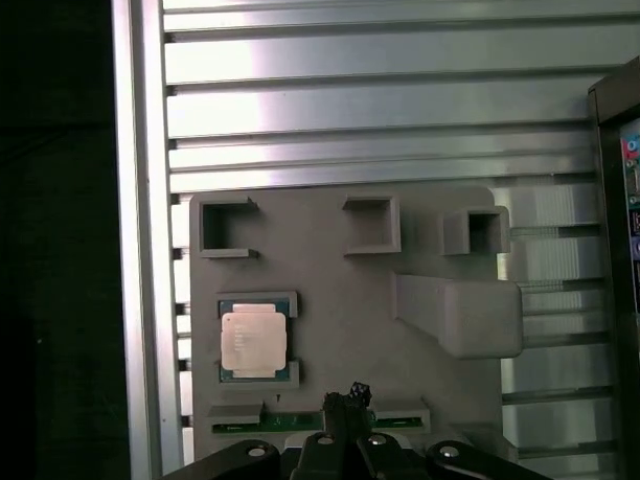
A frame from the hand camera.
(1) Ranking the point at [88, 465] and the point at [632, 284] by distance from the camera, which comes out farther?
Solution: point at [88, 465]
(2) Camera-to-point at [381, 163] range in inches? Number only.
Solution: 12.0
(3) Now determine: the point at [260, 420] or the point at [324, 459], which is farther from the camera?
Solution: point at [260, 420]
